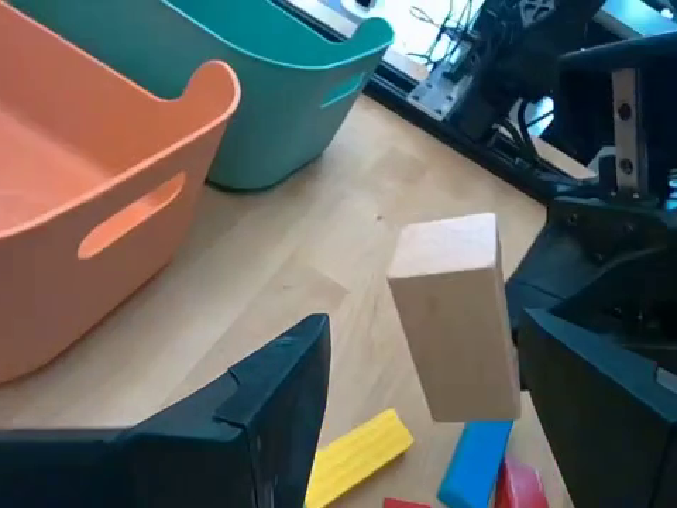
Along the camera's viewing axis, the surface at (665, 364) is 16 cm out.
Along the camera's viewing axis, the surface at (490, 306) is 12 cm out.
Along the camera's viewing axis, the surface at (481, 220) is 13 cm out.
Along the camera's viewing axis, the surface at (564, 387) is 8 cm out.
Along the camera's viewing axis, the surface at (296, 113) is 30 cm out.
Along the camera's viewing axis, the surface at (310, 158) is 40 cm out.
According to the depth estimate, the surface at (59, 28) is 33 cm from the camera.
